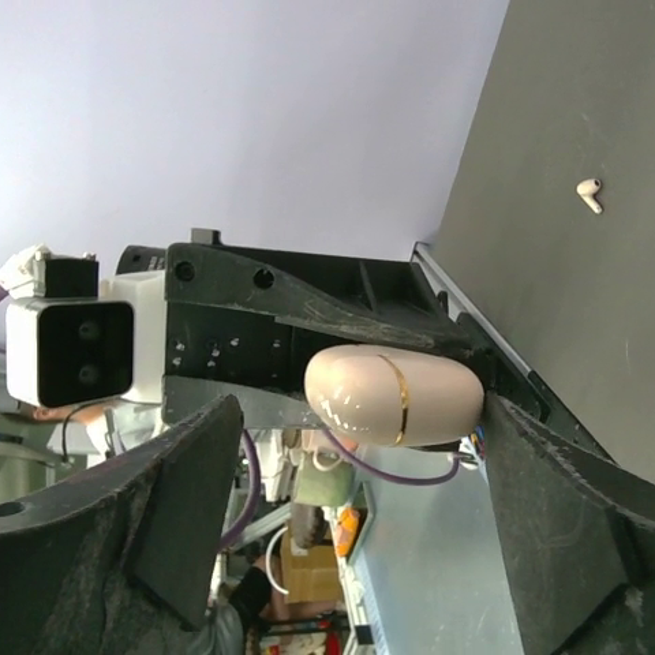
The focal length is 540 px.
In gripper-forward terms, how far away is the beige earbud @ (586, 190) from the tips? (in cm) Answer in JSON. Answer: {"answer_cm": 29.4}
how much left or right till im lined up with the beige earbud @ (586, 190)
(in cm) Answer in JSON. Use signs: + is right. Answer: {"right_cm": 18.0}
